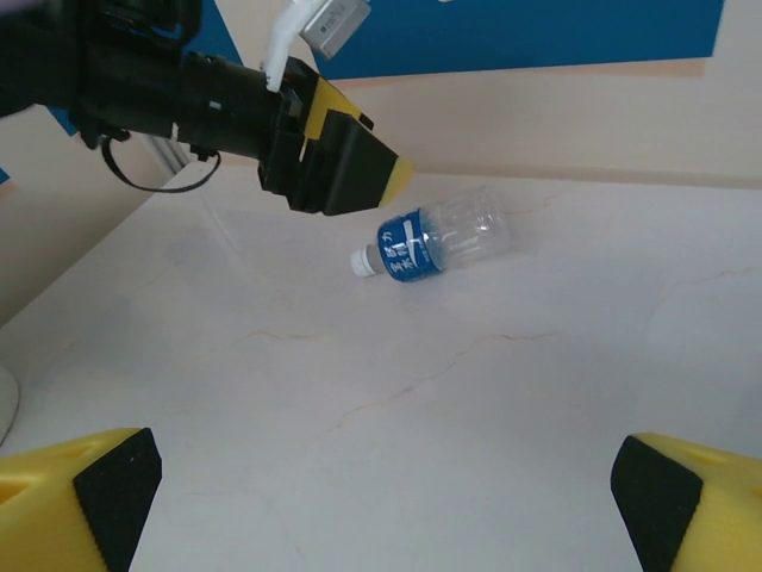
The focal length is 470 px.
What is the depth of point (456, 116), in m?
0.54
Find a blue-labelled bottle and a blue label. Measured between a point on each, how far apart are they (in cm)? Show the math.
Blue-labelled bottle: at (445, 235), depth ≈ 44.4 cm
Blue label: at (406, 256), depth ≈ 44.7 cm
Difference in the image plane ≈ 4.2 cm
Depth difference = 44.7 - 44.4 = 0.3 cm
Total distance = sqrt(difference in the image plane^2 + depth difference^2) = sqrt(4.2^2 + 0.3^2) = 4.2 cm
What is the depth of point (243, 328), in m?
0.50
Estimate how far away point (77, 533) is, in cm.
7.2
